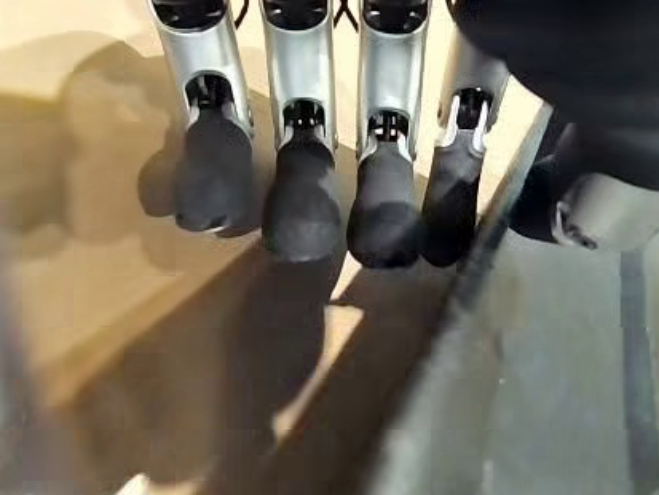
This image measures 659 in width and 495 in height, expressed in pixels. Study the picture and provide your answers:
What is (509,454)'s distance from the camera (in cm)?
12.6

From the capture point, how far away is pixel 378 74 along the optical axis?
0.108m

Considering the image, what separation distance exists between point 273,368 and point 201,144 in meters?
0.053

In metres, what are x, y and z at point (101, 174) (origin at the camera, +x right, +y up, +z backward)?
(-0.060, 0.019, -0.132)

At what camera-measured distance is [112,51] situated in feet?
0.509

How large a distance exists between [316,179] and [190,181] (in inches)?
1.08

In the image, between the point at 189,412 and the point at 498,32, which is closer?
the point at 498,32

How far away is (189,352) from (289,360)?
0.023 meters

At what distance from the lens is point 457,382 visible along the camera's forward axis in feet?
0.424

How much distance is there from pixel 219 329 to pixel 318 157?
46mm

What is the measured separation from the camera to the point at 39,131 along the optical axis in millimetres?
132

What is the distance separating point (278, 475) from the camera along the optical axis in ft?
0.340

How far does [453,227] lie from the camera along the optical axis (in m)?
0.107

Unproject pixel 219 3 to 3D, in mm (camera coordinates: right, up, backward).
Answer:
(-22, 50, -101)

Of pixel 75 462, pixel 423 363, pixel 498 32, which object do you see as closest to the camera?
pixel 498 32

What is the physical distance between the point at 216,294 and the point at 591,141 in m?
0.087

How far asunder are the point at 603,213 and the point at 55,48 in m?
0.153

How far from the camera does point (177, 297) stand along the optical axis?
0.119 m

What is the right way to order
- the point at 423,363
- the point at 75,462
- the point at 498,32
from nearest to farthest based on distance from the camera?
the point at 498,32, the point at 75,462, the point at 423,363

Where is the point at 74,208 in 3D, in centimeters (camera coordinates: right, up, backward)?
(-6.2, 1.0, -12.4)

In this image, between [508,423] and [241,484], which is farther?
[508,423]

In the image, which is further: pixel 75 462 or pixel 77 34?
pixel 77 34

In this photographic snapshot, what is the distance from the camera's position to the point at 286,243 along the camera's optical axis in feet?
0.358
